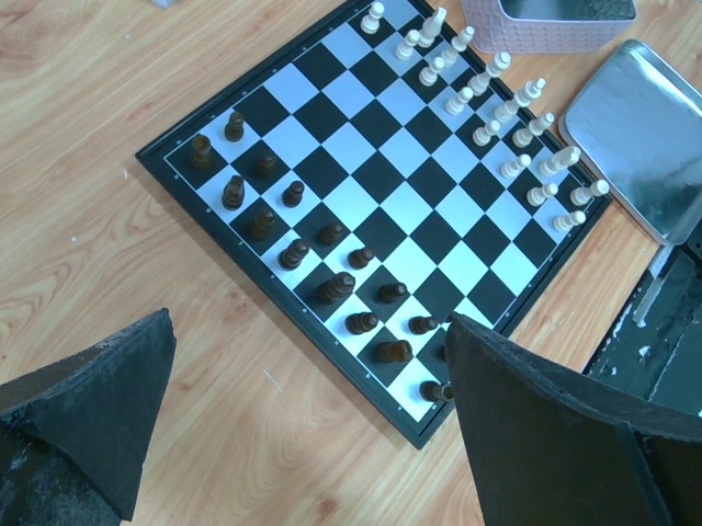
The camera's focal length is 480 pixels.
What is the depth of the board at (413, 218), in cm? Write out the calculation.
Real span ≈ 31.2 cm
Endpoints: (263, 62), (515, 323)
Apparent span = √((515 − 263)² + (323 − 62)²) = 363 px
Depth = focal length × real span ÷ apparent span = 480 × 31.2 ÷ 363 = 41.3 cm
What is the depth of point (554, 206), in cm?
44.7
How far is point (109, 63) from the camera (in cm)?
39.2
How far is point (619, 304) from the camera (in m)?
0.47
